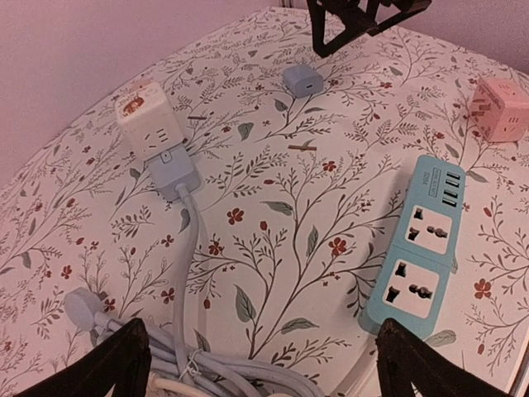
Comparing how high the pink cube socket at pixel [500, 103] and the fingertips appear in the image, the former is higher.
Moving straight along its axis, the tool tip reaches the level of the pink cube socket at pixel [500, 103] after 7 inches.
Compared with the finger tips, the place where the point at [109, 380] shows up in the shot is lower.
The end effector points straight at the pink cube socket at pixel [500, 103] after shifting 10 inches to the right and 3 inches up.
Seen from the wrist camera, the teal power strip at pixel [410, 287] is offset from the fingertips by 4 inches to the right.
